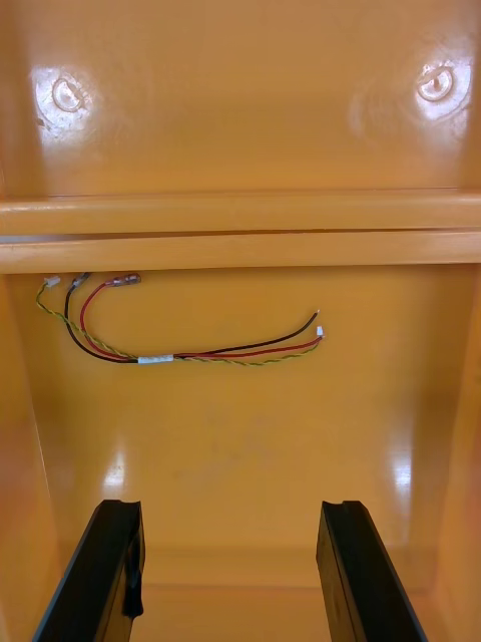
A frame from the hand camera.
**Which is further into the scene, the spot at pixel (294, 139) or the spot at pixel (237, 391)?**
the spot at pixel (237, 391)

**Straight-line distance, the spot at pixel (339, 448) to the spot at pixel (344, 118) (mm)?**
215 mm

**Please tell me whether the spot at pixel (404, 135) or the spot at pixel (179, 398) is farther from the camera.**
the spot at pixel (179, 398)

**How far into the scene is the spot at pixel (344, 118), counting from the camera (mm)?**
223 mm

**What's the distance to the spot at pixel (339, 448) from the camera position (mm)?**
281 mm

**What is the distance between the camera and the spot at pixel (210, 517) (mm)?**
304 mm

